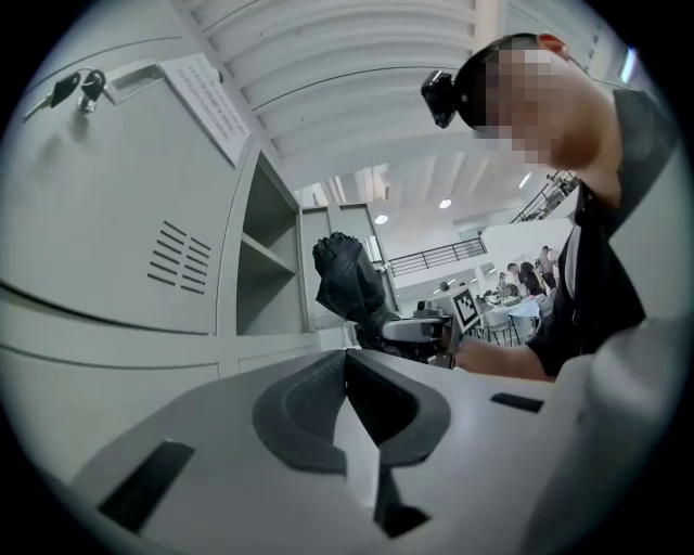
Can you see the umbrella? (yes/no) -> yes
What's the distance from my viewpoint to pixel (x=414, y=293), in metres? Just the number. -> 6.47
